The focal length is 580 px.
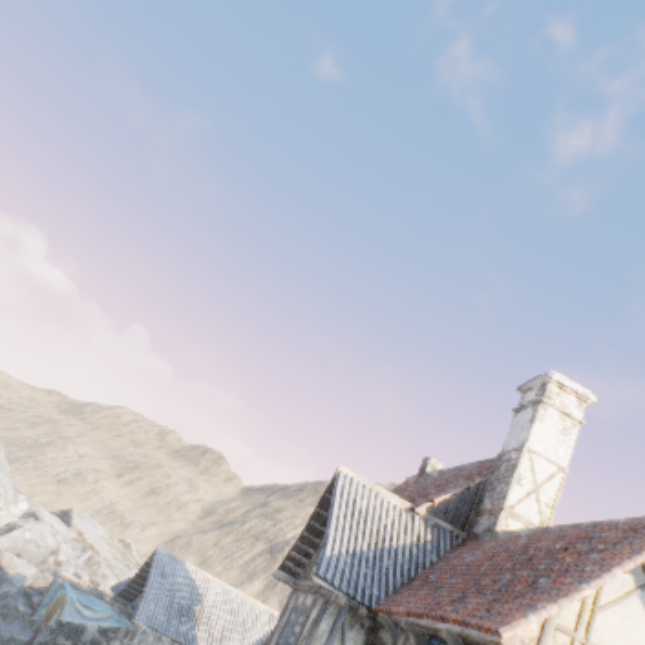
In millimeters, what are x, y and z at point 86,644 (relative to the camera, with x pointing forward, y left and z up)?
(29859, 13018, -17860)

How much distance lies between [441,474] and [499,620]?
1275 cm

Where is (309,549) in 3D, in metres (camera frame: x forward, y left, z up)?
(15.51, 0.37, -6.30)

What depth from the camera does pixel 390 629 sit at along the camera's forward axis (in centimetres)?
1085

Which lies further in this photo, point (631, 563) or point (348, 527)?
point (348, 527)

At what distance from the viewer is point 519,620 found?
7458 millimetres

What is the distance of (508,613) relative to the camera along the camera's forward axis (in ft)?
25.8

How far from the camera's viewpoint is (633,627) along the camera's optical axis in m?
8.72

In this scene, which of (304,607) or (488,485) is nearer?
(304,607)

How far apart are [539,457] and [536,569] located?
5928mm

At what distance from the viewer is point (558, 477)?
15.0m

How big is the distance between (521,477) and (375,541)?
13.7ft

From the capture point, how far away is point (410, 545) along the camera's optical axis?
46.0 ft

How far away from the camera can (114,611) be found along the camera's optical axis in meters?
24.8

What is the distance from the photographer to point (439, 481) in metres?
18.4

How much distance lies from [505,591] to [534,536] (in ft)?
10.8

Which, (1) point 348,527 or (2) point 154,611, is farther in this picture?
(2) point 154,611

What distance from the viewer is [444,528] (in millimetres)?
15176

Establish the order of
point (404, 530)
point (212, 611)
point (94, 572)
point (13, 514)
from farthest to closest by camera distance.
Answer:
point (94, 572) > point (13, 514) > point (212, 611) > point (404, 530)

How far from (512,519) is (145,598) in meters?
17.3

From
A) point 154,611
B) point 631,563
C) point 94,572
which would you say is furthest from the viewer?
point 94,572

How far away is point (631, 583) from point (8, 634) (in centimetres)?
2686

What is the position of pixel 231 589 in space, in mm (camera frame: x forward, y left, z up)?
(27443, 4532, -13298)
